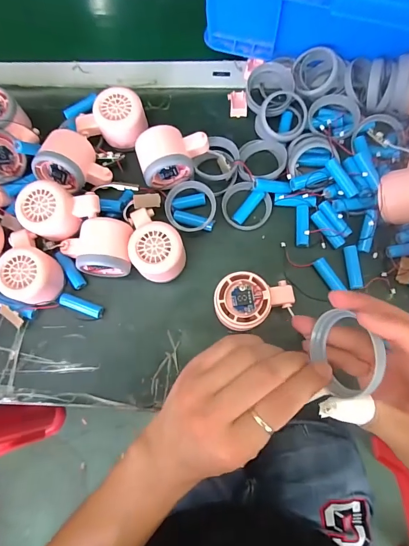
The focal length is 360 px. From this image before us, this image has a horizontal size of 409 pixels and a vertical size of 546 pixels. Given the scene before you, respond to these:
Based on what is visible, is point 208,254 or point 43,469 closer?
point 208,254

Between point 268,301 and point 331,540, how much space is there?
0.330 meters

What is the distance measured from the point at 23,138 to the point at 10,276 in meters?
0.173

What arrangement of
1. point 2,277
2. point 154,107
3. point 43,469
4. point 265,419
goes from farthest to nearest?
point 43,469 > point 154,107 > point 2,277 > point 265,419

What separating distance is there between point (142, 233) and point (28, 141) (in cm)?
19.2

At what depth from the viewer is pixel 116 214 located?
0.429 m

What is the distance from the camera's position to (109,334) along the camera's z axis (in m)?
0.416

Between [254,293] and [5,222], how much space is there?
0.984ft

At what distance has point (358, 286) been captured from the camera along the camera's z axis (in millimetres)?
412

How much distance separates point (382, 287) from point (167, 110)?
34.9cm

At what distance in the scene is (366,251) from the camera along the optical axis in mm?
419

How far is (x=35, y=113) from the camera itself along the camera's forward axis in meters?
0.480

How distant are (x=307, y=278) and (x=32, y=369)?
33.1cm

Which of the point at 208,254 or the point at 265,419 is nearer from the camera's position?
the point at 265,419

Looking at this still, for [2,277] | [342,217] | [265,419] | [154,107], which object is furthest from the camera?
[154,107]

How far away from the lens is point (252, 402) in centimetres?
23.6

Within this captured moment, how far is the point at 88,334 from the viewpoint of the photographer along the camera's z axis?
0.414 m

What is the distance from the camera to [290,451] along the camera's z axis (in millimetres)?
479

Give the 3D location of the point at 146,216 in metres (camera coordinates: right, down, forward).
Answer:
(-0.066, -0.064, 0.413)

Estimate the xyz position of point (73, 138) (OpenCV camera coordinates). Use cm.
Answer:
(-15.3, -15.7, 42.5)

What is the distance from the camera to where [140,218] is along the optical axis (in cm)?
41.2

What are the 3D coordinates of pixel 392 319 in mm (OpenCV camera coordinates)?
(117, 29, 225)

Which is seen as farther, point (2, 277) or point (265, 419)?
point (2, 277)
